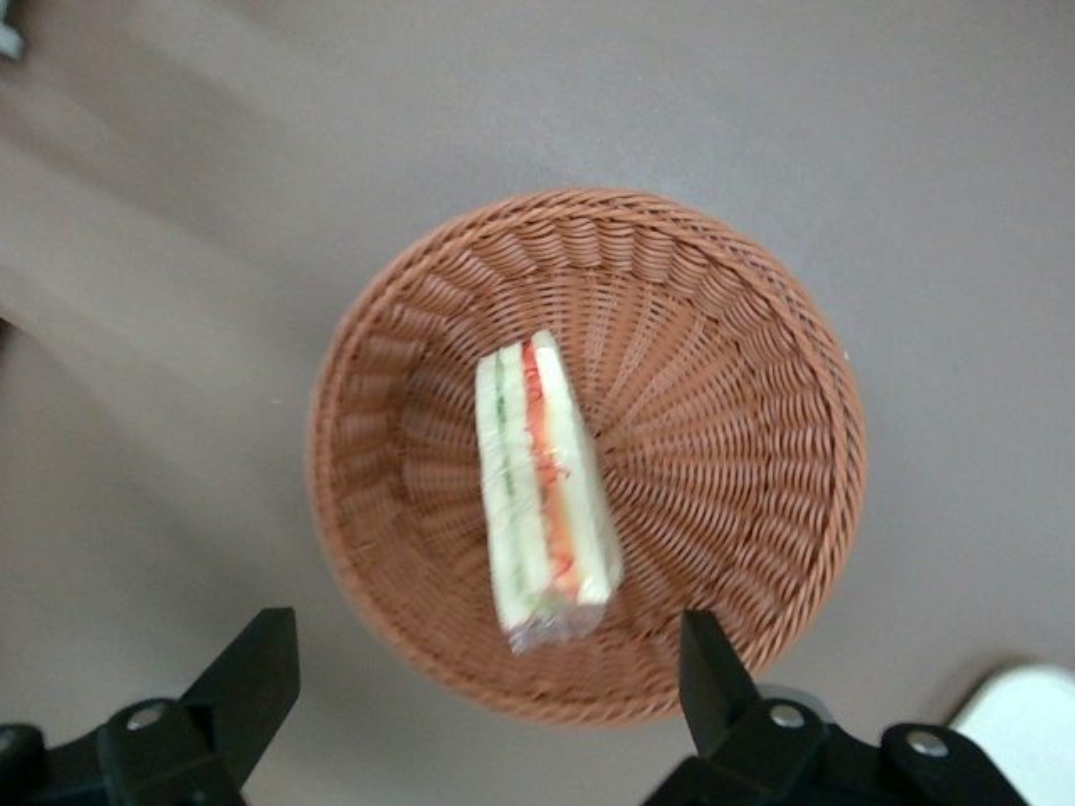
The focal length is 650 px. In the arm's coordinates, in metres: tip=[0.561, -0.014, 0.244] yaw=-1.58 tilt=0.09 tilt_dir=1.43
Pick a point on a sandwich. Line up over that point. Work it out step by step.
Sandwich: pixel (541, 496)
Where the gripper would land: (541, 476)
Error right in the picture ≈ 0.001 m
Error up in the picture ≈ -0.008 m
Picture right, in the arm's axes = (cos(yaw), sin(yaw)) = (cos(-1.58), sin(-1.58)) = (-0.009, -1.000)
Picture up, in the arm's axes = (-sin(yaw), cos(yaw)) = (1.000, -0.009)
Move = error right × picture right + error up × picture up = 0.001 × (-0.009, -1.000) + (-0.008) × (1.000, -0.009) = (-0.008, -0.001) m
Goal = tip + move = (0.561, -0.014) + (-0.008, -0.001) = (0.553, -0.015) m
Distance to move = √((-0.008)² + (-0.001)²) = 0.008 m
Lined up before moving (within 0.02 m)? 0.008 < 0.02, so yes
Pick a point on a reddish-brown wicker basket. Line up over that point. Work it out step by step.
Reddish-brown wicker basket: pixel (739, 422)
Where the gripper would land: (541, 476)
Error right in the picture ≈ 0.108 m
Error up in the picture ≈ 0.011 m
Picture right, in the arm's axes = (cos(yaw), sin(yaw)) = (cos(-1.58), sin(-1.58)) = (-0.009, -1.000)
Picture up, in the arm's axes = (-sin(yaw), cos(yaw)) = (1.000, -0.009)
Move = error right × picture right + error up × picture up = 0.108 × (-0.009, -1.000) + 0.011 × (1.000, -0.009) = (0.010, -0.108) m
Goal = tip + move = (0.561, -0.014) + (0.010, -0.108) = (0.571, -0.122) m
Distance to move = √(0.010² + (-0.108)²) = 0.108 m
Lined up before moving (within 0.02 m)? 0.108 ≥ 0.02, so no
